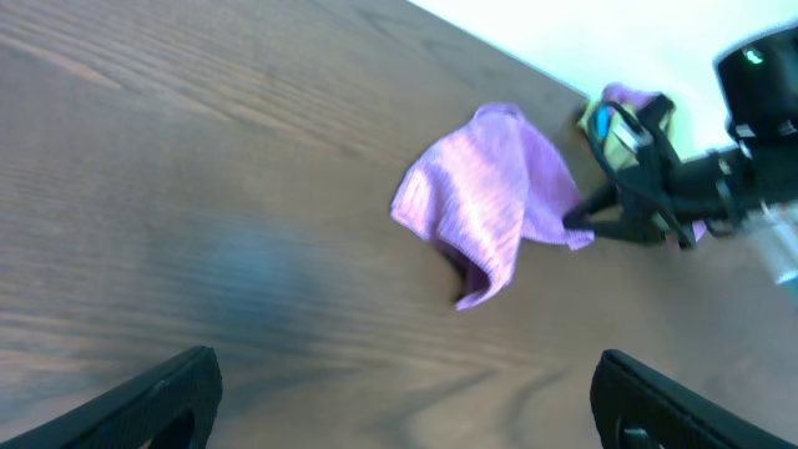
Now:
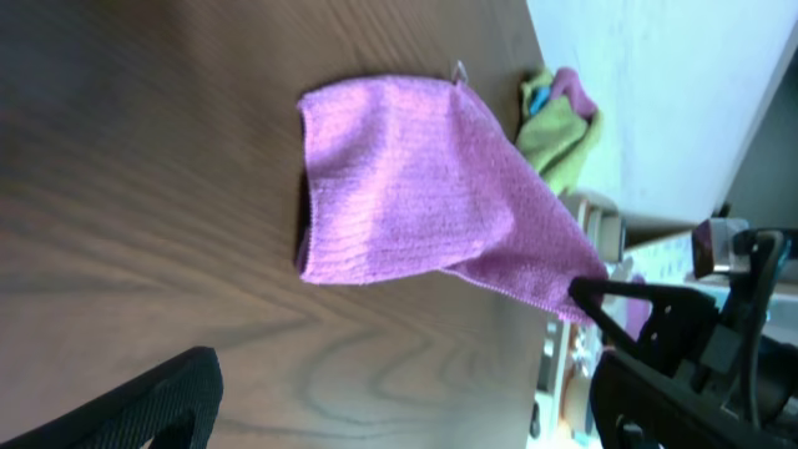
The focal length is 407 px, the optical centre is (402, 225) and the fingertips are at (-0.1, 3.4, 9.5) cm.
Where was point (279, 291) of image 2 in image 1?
[449, 352]
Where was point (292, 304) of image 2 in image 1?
[465, 361]
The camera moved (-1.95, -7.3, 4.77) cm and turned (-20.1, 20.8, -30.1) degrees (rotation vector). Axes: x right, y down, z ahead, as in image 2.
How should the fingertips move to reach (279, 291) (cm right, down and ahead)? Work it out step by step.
Match in image 1: (449, 352)
Lens distortion: small
Without the rotation = (449, 352) rotated by (20.1, -20.8, 30.1) degrees = (272, 180)
Disparity in y = 180 − 291 = -111 px
Pixels from centre = 180 − 225 = -45 px
Depth = (focal length × move down − pixels from centre × move ahead) ÷ disparity = (407 × (-7.3) − (-45) × 4.77) ÷ (-111) = (-2971.1 − (-214.65)) ÷ (-111) = -2756.45 ÷ (-111) = 24.8 cm
Right of the camera = (x − centre x) × depth ÷ focal length = (279 − 402) × 24.8 ÷ 407 = -7.5 cm
Down from the camera = (y − centre y) × depth ÷ focal length = (291 − 225) × 24.8 ÷ 407 = 4.0 cm
From the fingertips = (right, down, depth) − fingertips = (-7.5, 4.0, 24.8) − (-0.1, 3.4, 9.5) = (-7.4, 0.6, 15.3) cm
Between the fingers? no
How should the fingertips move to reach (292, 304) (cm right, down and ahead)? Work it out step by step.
Match in image 1: (465, 361)
Lens distortion: small
Without the rotation = (465, 361) rotated by (20.1, -20.8, 30.1) degrees = (282, 194)
Disparity in y = 194 − 304 = -110 px
Pixels from centre = 194 − 225 = -31 px
Depth = (focal length × move down − pixels from centre × move ahead) ÷ disparity = (407 × (-7.3) − (-31) × 4.77) ÷ (-110) = (-2971.1 − (-147.87)) ÷ (-110) = -2823.23 ÷ (-110) = 25.7 cm
Right of the camera = (x − centre x) × depth ÷ focal length = (292 − 402) × 25.7 ÷ 407 = -6.9 cm
Down from the camera = (y − centre y) × depth ÷ focal length = (304 − 225) × 25.7 ÷ 407 = 5.0 cm
From the fingertips = (right, down, depth) − fingertips = (-6.9, 5.0, 25.7) − (-0.1, 3.4, 9.5) = (-6.8, 1.6, 16.2) cm
Between the fingers? no
